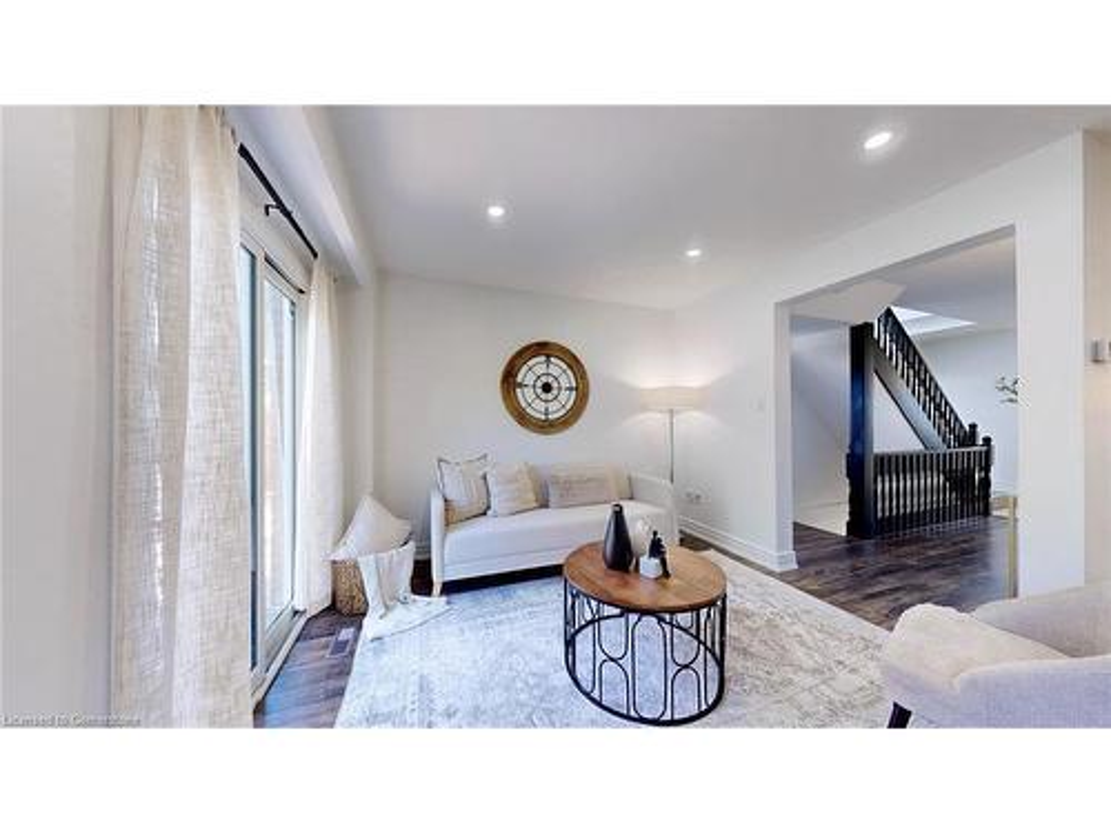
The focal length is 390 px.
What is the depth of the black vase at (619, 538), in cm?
187.4
